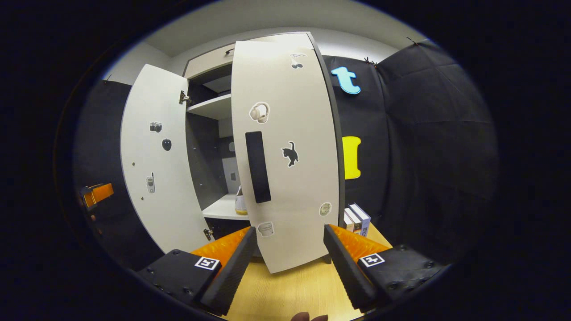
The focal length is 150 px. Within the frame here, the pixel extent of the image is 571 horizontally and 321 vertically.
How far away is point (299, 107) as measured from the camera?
0.32 m

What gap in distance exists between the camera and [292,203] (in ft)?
1.10

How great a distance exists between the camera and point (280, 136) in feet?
1.01

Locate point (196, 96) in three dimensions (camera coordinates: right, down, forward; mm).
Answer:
(-380, -322, 449)

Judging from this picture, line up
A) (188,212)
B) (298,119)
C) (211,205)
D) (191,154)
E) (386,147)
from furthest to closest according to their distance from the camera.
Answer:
(386,147) → (211,205) → (191,154) → (188,212) → (298,119)

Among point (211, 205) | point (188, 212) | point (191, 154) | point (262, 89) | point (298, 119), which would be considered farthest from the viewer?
point (211, 205)

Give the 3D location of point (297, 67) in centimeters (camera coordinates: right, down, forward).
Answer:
(3.2, -30.4, 30.9)

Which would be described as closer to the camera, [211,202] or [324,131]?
[324,131]

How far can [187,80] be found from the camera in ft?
1.20

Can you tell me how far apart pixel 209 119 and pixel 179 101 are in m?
0.23

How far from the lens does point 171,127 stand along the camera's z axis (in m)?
0.33

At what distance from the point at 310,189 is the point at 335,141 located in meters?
0.16

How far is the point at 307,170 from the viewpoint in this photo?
1.126 feet

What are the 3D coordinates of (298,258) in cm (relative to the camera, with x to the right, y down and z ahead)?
(4.0, 34.5, 36.6)

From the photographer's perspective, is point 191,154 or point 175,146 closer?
point 175,146

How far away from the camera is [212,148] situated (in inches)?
23.53

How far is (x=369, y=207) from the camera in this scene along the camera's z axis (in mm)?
927

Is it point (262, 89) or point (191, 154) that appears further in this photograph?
point (191, 154)

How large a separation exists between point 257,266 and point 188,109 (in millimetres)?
800

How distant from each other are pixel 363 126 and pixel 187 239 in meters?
1.15

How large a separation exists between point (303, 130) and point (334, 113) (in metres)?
0.12

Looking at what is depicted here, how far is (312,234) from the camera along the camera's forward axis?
372mm

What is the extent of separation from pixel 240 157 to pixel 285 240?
0.894 feet
